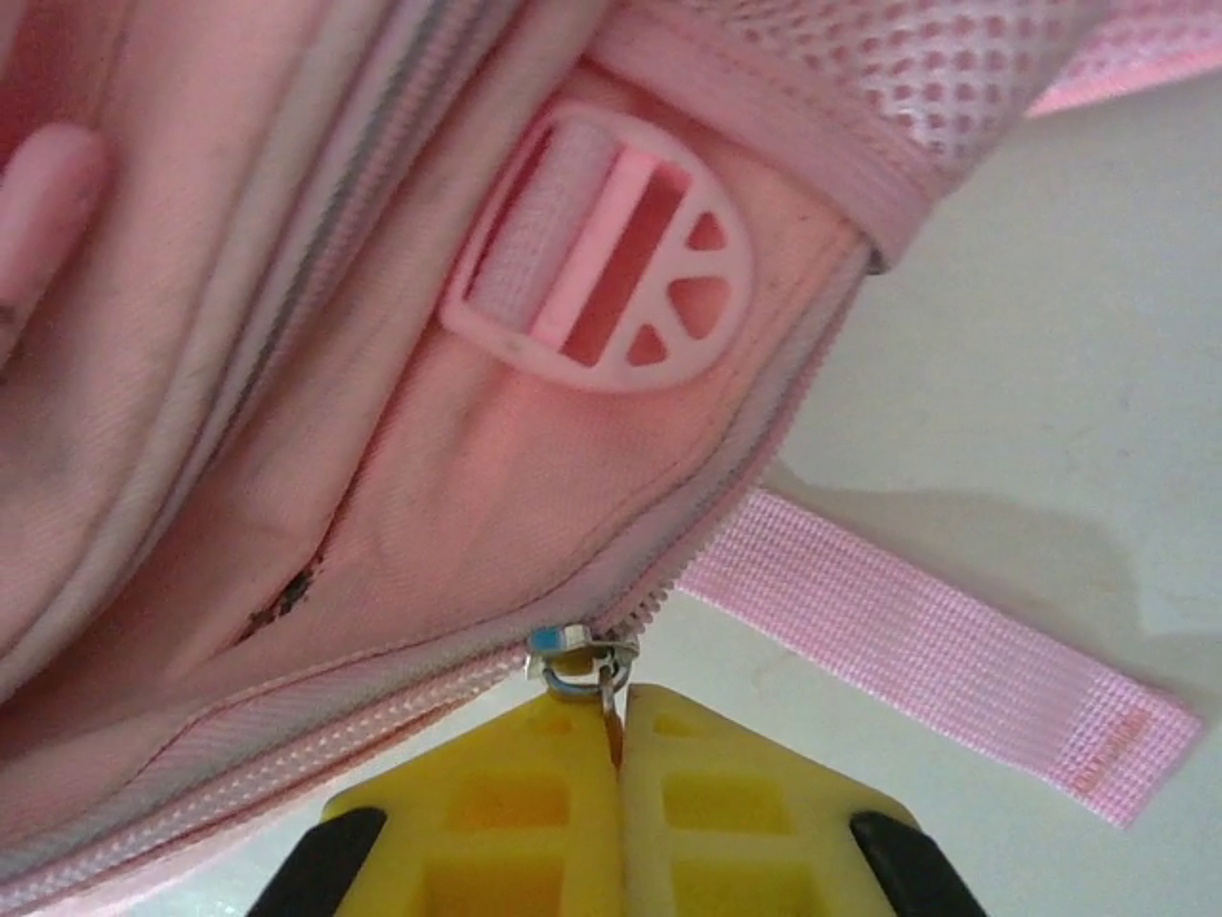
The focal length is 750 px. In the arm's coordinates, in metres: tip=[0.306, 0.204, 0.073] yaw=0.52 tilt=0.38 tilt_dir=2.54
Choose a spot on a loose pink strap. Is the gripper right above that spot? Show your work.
Loose pink strap: pixel (917, 650)
Spot straight below the gripper: (667, 590)
Offset right in the picture ≈ 0.048 m
Offset up in the picture ≈ -0.009 m
Picture right, in the arm's axes = (cos(yaw), sin(yaw)) = (cos(0.52), sin(0.52)) = (0.868, 0.497)
Picture up, in the arm's axes = (-sin(yaw), cos(yaw)) = (-0.497, 0.868)
Move = offset right * picture right + offset up * picture up = 0.048 * (0.868, 0.497) + (-0.009) * (-0.497, 0.868) = (0.046, 0.016) m
Target = tip + move = (0.306, 0.204) + (0.046, 0.016) = (0.352, 0.220) m
Distance to move = sqrt(0.046^2 + 0.016^2) = 0.049 m
Lined up (within 0.02 m)? 0.049 >= 0.02, so no
